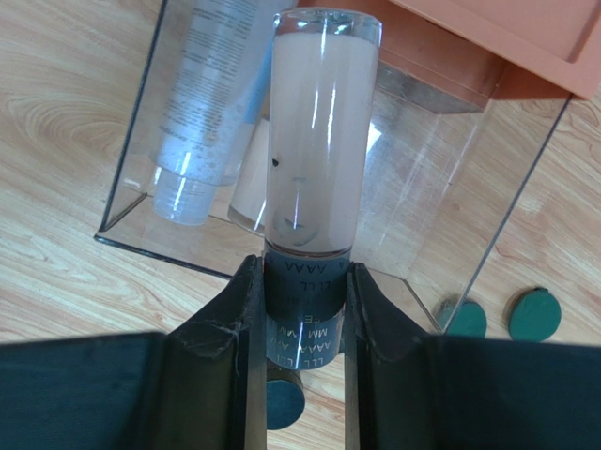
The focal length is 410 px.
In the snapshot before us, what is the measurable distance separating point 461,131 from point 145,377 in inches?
12.19

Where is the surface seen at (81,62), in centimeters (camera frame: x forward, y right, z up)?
(25.9, -13.9, 10.4)

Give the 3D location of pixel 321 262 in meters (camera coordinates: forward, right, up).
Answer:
(0.119, 0.006, -0.011)

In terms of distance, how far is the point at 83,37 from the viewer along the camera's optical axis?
256 millimetres

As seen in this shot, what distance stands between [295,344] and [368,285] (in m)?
0.03

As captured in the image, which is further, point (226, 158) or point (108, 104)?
point (108, 104)

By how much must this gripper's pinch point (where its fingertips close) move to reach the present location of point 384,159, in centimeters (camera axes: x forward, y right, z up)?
(15.2, 5.9, 6.6)

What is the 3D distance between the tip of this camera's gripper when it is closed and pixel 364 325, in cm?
6.5

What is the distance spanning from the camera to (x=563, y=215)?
333 millimetres

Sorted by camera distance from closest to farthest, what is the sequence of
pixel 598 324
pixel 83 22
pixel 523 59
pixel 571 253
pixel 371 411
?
pixel 371 411 < pixel 523 59 < pixel 83 22 < pixel 571 253 < pixel 598 324

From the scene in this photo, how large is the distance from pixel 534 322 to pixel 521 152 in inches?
5.89

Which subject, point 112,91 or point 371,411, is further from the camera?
point 112,91

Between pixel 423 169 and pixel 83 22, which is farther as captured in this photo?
pixel 423 169

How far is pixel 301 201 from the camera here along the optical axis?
0.11 m

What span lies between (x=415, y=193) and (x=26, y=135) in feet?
0.90

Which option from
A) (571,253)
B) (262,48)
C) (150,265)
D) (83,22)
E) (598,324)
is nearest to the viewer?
(262,48)

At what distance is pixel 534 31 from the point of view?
146 millimetres

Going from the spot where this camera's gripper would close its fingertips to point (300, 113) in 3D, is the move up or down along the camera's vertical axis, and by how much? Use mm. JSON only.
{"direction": "up", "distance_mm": 46}

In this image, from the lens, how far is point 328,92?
0.10 metres

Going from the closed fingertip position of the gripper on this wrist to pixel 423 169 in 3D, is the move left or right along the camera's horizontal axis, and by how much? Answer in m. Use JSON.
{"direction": "right", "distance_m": 0.090}

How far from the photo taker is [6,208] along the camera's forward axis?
0.902ft

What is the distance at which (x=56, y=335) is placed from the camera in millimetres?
301

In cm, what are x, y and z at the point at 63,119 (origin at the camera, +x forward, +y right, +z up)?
(26.6, -15.4, 6.9)

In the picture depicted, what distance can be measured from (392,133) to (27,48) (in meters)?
0.24

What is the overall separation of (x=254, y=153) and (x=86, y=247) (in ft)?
0.56

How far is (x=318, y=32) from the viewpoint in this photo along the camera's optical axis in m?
0.10

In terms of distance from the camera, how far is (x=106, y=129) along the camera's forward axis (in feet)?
0.89
